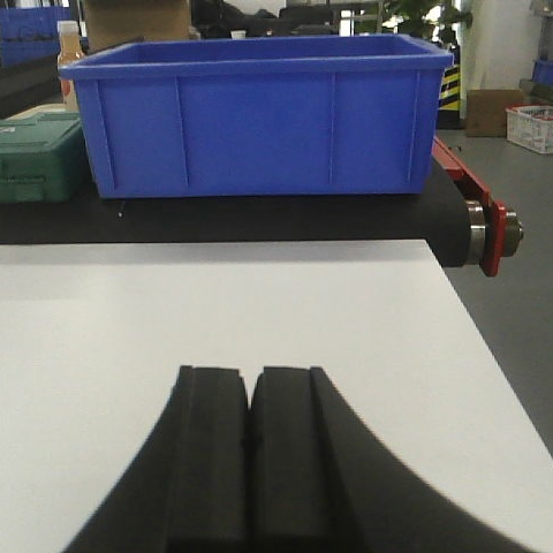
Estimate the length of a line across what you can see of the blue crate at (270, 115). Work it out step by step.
Actual size ≈ 44.3 cm
Opposite edges: (81, 119), (435, 113)
Apparent size = √((435 − 81)² + (119 − 113)²) = 354 px
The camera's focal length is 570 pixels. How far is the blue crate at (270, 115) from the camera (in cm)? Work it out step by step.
Depth = focal length × actual size / apparent size = 570 × 44.3 / 354 = 71.3 cm
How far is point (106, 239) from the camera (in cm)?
74.9
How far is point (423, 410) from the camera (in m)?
0.43
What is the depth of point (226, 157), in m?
0.74
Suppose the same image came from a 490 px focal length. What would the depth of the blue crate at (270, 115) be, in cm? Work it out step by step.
Depth = focal length × actual size / apparent size = 490 × 44.3 / 354 = 61.3 cm
